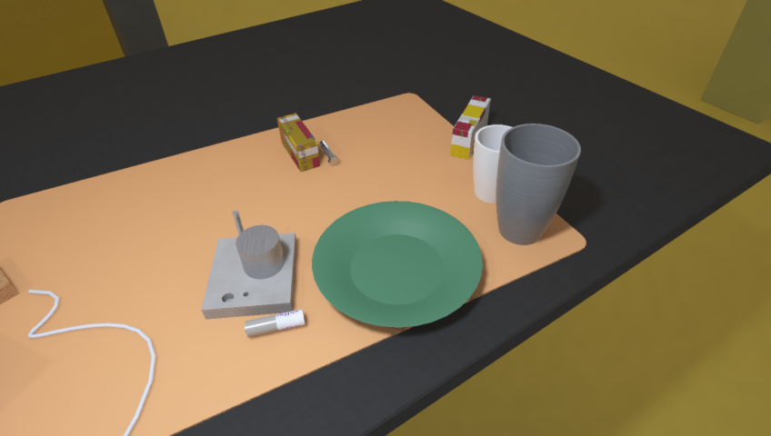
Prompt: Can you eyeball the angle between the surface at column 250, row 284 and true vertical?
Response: 90 deg

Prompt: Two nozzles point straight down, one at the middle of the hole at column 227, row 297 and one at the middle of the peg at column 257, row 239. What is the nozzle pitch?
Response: 1.9 inches

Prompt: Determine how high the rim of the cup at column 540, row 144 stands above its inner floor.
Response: 4.0 inches

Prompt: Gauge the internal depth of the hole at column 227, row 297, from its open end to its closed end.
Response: 0.3 inches

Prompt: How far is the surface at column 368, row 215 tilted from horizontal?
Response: 26 deg

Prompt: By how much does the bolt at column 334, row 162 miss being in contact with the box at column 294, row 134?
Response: 0.4 inches

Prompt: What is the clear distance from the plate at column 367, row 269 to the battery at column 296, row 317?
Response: 0.9 inches

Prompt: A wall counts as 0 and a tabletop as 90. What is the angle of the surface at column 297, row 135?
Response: 90 deg

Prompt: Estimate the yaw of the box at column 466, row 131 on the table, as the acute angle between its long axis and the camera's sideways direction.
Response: 66 deg

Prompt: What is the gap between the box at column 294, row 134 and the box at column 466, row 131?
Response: 6.5 inches

